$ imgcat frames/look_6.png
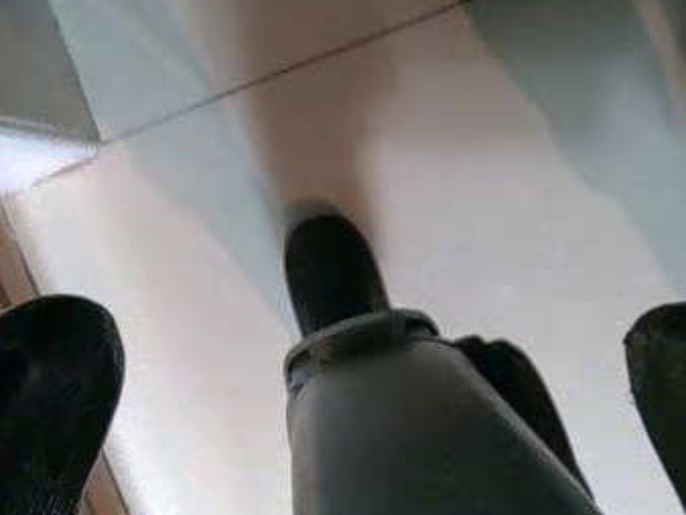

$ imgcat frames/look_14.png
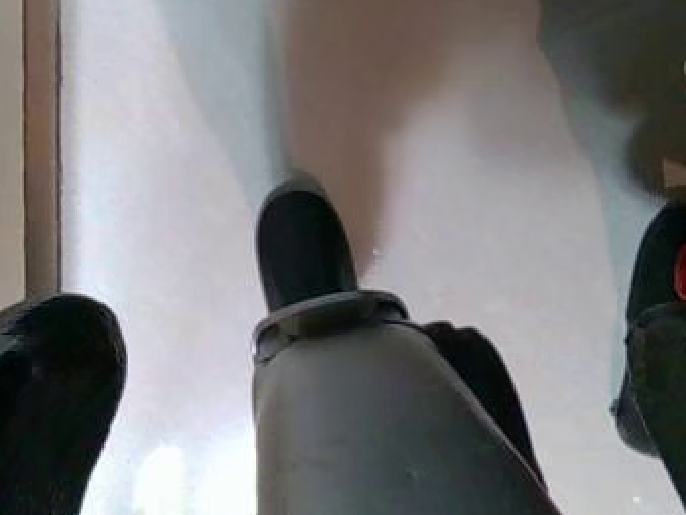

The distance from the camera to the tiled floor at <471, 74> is 60.1 cm.
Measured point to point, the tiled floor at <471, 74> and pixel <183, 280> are 26.3 cm apart.
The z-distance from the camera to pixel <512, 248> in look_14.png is 62.3 cm.
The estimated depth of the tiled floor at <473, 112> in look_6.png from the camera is 59.7 cm.
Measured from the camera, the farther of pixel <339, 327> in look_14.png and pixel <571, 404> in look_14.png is pixel <571, 404> in look_14.png.
